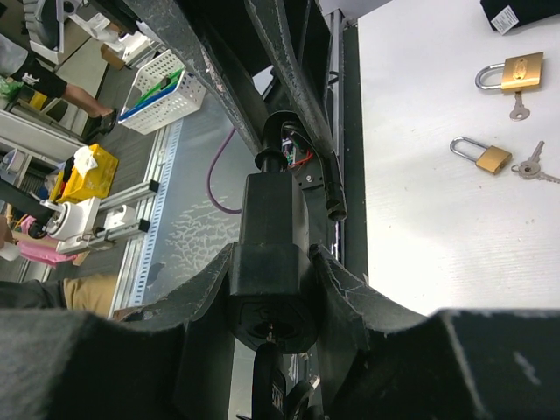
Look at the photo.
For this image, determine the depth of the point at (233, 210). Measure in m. 0.656
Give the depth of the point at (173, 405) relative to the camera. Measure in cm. 6.3
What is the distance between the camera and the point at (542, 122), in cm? 39.8
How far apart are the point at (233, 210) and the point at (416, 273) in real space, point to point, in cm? 35.8
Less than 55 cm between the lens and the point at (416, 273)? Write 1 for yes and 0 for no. 1
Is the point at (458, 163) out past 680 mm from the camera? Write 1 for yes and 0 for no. 0
